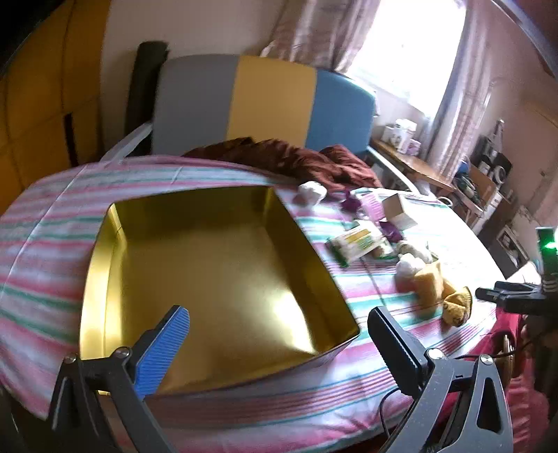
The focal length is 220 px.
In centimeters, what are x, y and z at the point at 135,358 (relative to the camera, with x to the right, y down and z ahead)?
(-5.5, 4.4, 6.1)

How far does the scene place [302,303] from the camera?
0.267 metres

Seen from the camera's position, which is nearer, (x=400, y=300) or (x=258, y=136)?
(x=400, y=300)

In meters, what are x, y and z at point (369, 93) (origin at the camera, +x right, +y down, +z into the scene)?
(0.504, -0.828, 0.878)

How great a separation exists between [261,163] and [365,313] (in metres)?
0.408

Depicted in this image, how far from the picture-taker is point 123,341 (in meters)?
0.176

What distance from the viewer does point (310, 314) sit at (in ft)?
0.843

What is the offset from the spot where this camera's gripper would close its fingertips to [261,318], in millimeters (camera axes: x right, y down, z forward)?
(-18, 52, 110)

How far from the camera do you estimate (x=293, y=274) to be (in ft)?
0.980

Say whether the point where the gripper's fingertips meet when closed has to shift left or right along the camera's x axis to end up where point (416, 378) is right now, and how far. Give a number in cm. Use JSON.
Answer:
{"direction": "right", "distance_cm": 5.3}

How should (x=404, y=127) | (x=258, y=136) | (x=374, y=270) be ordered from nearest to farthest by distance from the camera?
(x=374, y=270)
(x=258, y=136)
(x=404, y=127)

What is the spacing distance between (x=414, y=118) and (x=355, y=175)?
1.373 meters

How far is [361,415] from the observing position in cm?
16.7

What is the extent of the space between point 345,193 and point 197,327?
0.417 meters

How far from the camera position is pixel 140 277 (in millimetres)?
240

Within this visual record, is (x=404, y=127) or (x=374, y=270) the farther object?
(x=404, y=127)

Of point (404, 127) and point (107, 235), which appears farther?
point (404, 127)

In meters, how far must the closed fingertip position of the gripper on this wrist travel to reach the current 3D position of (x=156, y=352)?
0.079

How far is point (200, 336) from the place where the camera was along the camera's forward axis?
8.19 inches

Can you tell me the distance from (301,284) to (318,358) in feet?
0.416

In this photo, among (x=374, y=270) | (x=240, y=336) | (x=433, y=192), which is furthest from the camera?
(x=433, y=192)

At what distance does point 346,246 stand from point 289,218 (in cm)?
10.5

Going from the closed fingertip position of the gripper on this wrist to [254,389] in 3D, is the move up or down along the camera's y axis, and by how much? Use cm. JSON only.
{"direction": "down", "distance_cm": 10.9}

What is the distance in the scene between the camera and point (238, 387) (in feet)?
0.577

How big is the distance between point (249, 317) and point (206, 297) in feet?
0.190

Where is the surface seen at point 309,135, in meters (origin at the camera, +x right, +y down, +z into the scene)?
(0.155, -0.533, 0.944)

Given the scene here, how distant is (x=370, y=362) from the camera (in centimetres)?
21.6
